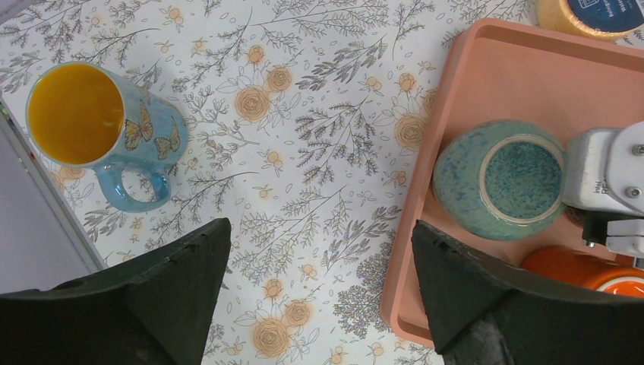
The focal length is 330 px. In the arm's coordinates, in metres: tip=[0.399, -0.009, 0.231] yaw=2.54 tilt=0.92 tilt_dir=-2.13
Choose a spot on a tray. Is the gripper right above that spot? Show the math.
Tray: at (547, 68)
Where the gripper would land: (330, 212)
Error right in the image ~ 0.229 m
Error up in the image ~ 0.154 m
Image right, in the arm's axes = (cos(yaw), sin(yaw)) = (cos(2.54), sin(2.54)) = (-0.824, 0.566)
Image up, in the arm's axes = (-sin(yaw), cos(yaw)) = (-0.566, -0.824)
Move = error right * image right + error up * image up = 0.229 * (-0.824, 0.566) + 0.154 * (-0.566, -0.824) = (-0.276, 0.003) m
Goal = tip + move = (0.399, -0.009) + (-0.276, 0.003) = (0.123, -0.006) m
Length of the move = sqrt((-0.276)**2 + 0.003**2) = 0.276 m
Lined up (within 0.02 m)? 0.276 >= 0.02, so no
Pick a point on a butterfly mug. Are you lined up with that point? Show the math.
Butterfly mug: at (91, 122)
Where the gripper would land: (330, 212)
Error right in the image ~ -0.240 m
Error up in the image ~ 0.090 m
Image right, in the arm's axes = (cos(yaw), sin(yaw)) = (cos(2.54), sin(2.54)) = (-0.824, 0.566)
Image up, in the arm's axes = (-sin(yaw), cos(yaw)) = (-0.566, -0.824)
Move = error right * image right + error up * image up = -0.240 * (-0.824, 0.566) + 0.090 * (-0.566, -0.824) = (0.147, -0.210) m
Goal = tip + move = (0.399, -0.009) + (0.147, -0.210) = (0.546, -0.219) m
Length of the move = sqrt(0.147**2 + (-0.210)**2) = 0.256 m
Lined up (within 0.02 m)? 0.256 >= 0.02, so no
